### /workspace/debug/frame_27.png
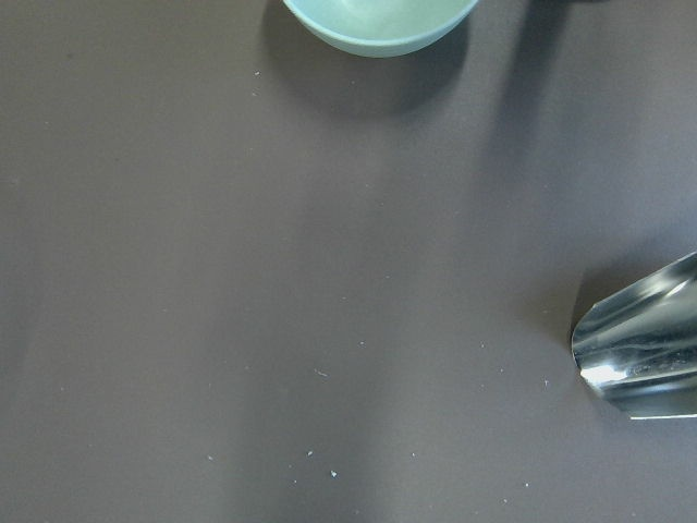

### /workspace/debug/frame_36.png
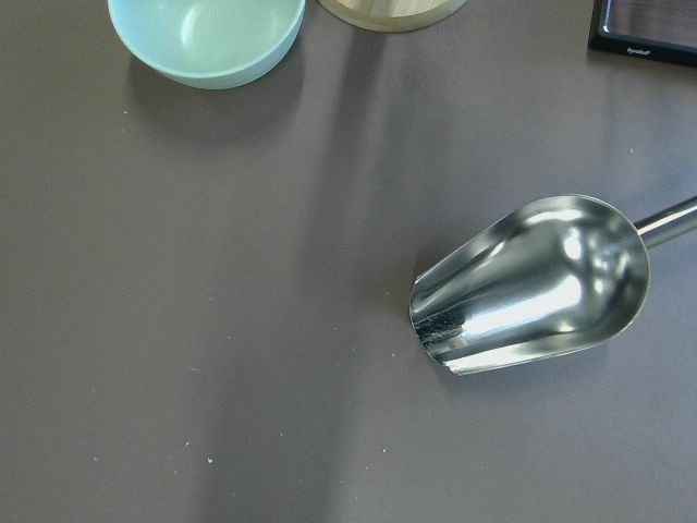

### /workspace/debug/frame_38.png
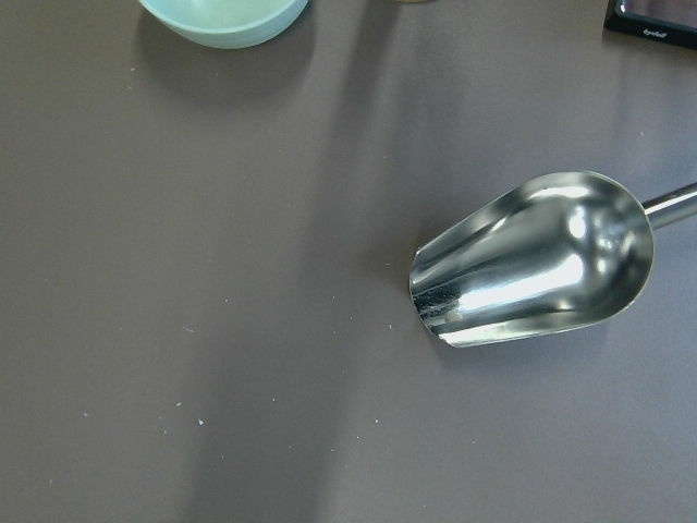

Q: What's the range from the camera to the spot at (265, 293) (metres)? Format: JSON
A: {"estimate_m": 0.351}
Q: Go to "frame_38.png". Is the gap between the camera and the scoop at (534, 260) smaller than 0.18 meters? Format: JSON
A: {"estimate": false}
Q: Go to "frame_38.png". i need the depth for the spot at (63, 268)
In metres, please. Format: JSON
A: {"estimate_m": 0.357}
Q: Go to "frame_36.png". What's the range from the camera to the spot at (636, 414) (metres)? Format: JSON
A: {"estimate_m": 0.336}
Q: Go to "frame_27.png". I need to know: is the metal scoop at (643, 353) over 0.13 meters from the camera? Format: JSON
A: {"estimate": true}
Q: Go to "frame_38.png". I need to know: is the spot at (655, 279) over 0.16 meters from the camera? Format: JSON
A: {"estimate": true}
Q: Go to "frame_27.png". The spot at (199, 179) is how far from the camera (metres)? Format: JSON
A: {"estimate_m": 0.333}
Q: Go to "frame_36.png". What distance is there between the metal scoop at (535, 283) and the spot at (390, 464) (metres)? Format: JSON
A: {"estimate_m": 0.154}
